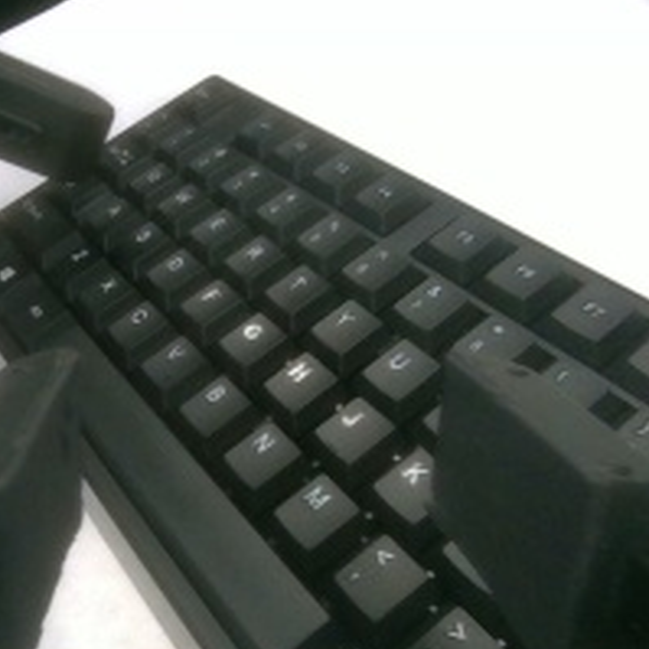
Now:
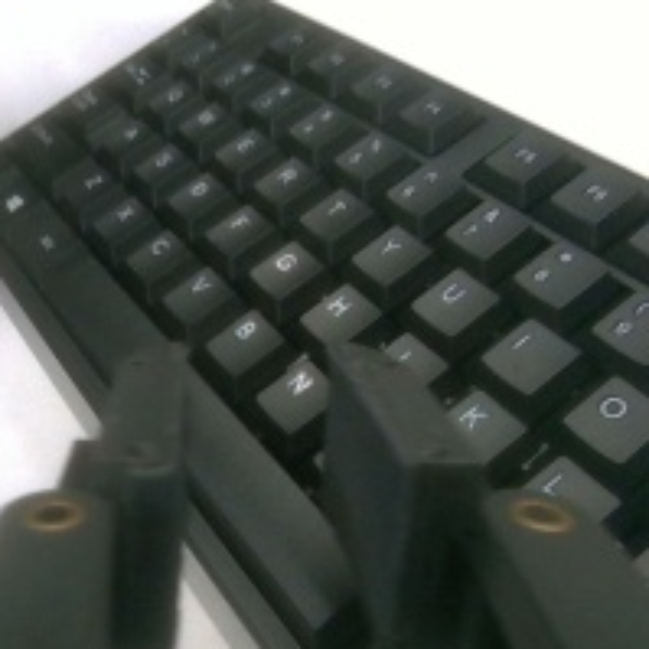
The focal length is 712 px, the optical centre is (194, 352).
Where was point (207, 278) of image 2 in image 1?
[181, 346]
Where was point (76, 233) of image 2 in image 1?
[63, 302]
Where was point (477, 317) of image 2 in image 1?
[421, 383]
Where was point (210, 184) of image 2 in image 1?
[185, 259]
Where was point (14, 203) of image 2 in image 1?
[6, 274]
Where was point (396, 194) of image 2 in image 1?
[351, 270]
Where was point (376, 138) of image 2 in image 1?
[335, 219]
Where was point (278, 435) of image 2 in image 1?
[244, 489]
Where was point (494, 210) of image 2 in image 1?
[437, 285]
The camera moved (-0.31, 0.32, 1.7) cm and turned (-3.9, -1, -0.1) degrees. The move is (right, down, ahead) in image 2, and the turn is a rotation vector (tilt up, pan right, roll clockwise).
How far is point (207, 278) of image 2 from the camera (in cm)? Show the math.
Match in image 1: (181, 346)
Lens distortion: small
Corrected for the turn = (181, 346) rotated by (3.9, 1, 0.1) degrees = (193, 297)
Disparity in y = 297 - 278 = 19 px
Pixels from centre = 297 - 352 = -55 px
Depth = (focal length × move down - pixels from centre × move ahead) / disparity = (712 × 0.32 - (-55) × 1.7) / 19 = (227.84 - (-93.5)) / 19 = 321.34 / 19 = 16.9 cm
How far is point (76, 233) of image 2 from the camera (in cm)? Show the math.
Match in image 1: (63, 302)
Lens distortion: small
Corrected for the turn = (63, 302) rotated by (3.9, 1, 0.1) degrees = (75, 253)
Disparity in y = 253 - 233 = 20 px
Pixels from centre = 253 - 352 = -99 px
Depth = (focal length × move down - pixels from centre × move ahead) / disparity = (712 × 0.32 - (-99) × 1.7) / 20 = (227.84 - (-168.3)) / 20 = 396.14 / 20 = 19.8 cm
